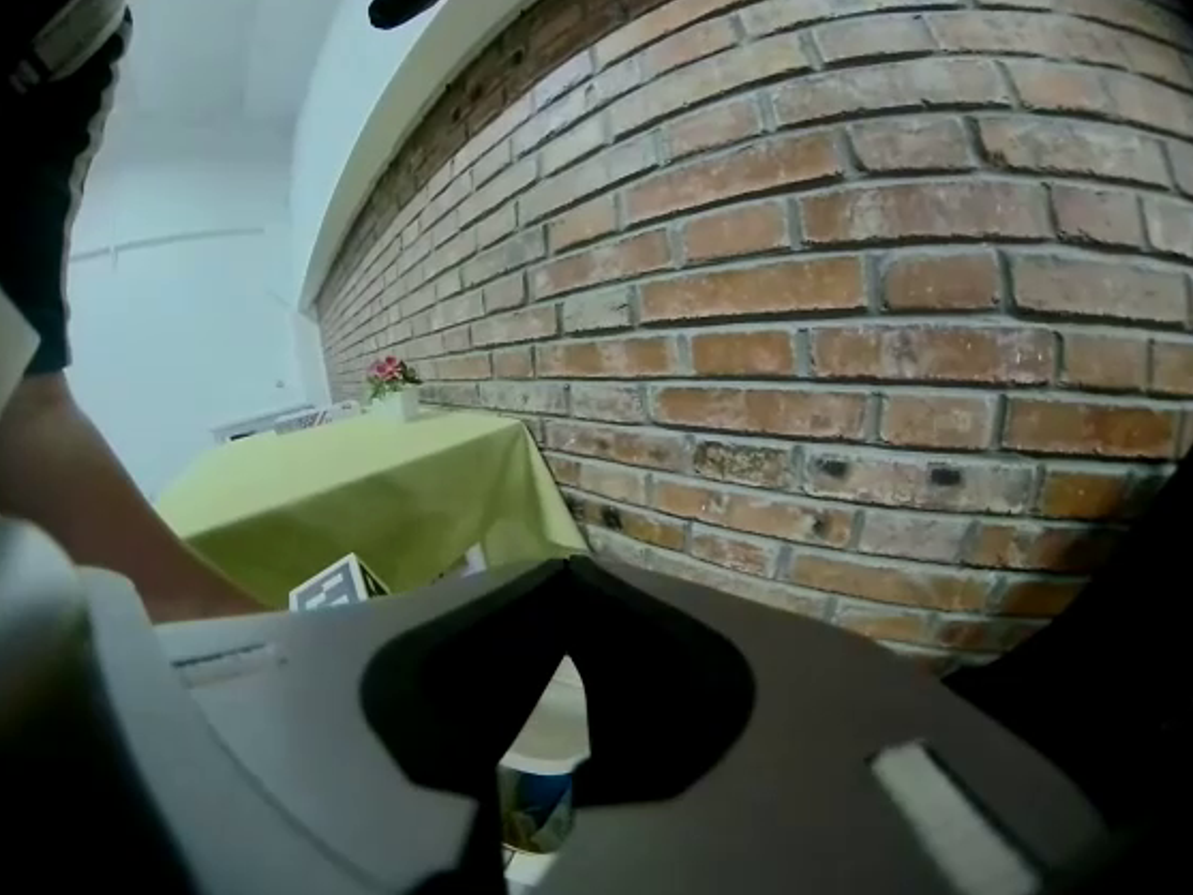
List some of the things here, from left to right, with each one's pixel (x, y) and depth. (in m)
white framed card: [350, 579], 0.191 m
green tablecloth: [358, 514], 0.338 m
potted pink flower: [393, 384], 0.635 m

